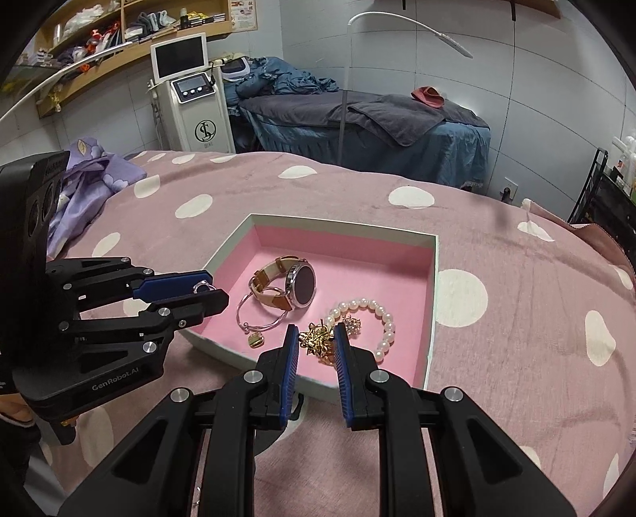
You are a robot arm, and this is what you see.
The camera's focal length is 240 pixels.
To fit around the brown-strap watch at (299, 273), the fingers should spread 5.5 centimetres.
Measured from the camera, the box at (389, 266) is 23.8 centimetres away.
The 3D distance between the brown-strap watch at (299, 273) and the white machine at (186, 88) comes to 140.3 centimetres.
